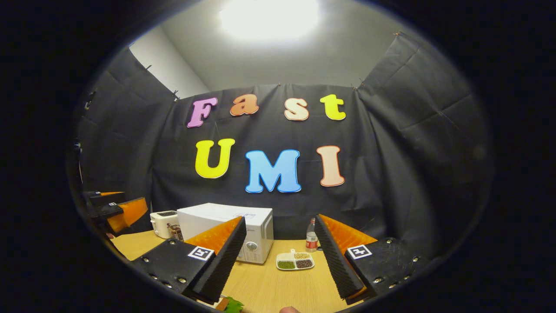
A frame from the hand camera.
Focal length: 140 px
1. Pixel (265, 148) — depth?
A: 165.9 centimeters B: 90.2 centimeters
B
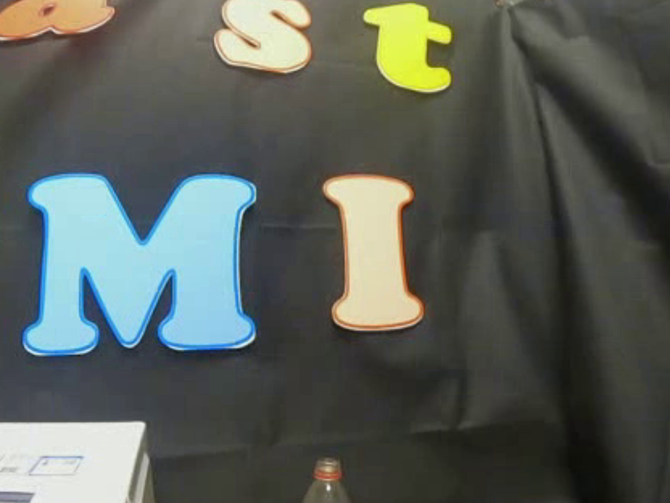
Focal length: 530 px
2. Pixel (47, 266) — depth?
A: 26.7 centimeters B: 42.3 centimeters C: 67.2 centimeters
C
